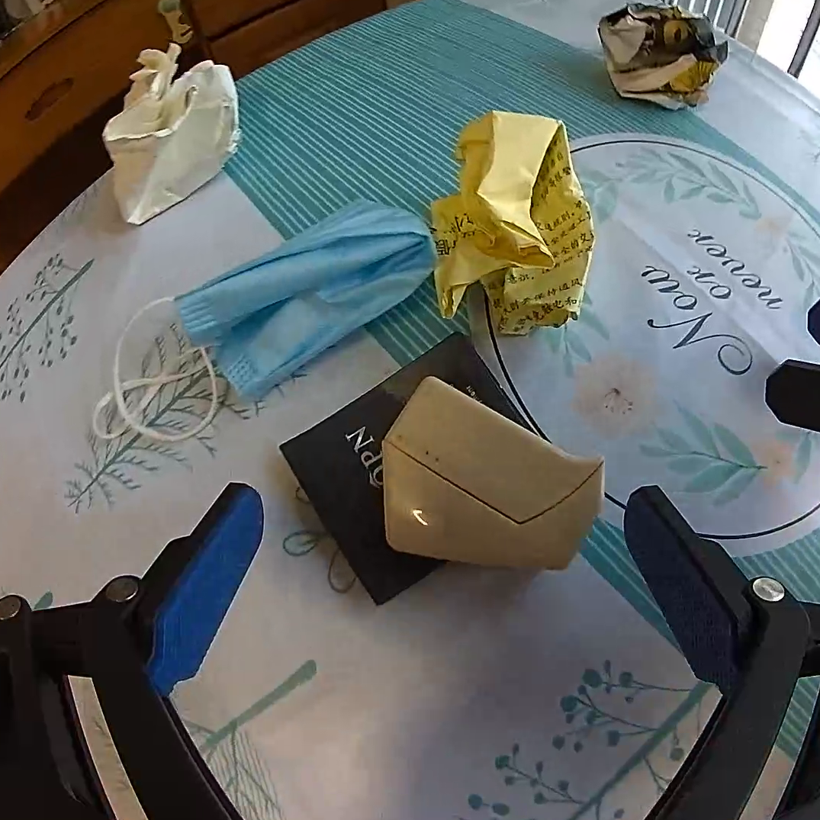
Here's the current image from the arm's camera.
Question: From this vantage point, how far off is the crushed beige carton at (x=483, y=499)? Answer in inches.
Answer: 4.6

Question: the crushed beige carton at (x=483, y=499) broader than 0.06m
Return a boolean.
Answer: false

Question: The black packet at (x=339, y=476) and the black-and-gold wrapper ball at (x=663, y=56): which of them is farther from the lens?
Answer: black-and-gold wrapper ball

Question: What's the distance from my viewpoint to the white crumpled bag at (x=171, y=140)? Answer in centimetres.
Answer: 16.7

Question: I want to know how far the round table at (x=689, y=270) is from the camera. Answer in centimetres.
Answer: 17.5

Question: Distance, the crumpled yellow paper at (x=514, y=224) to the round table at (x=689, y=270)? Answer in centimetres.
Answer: 9.2

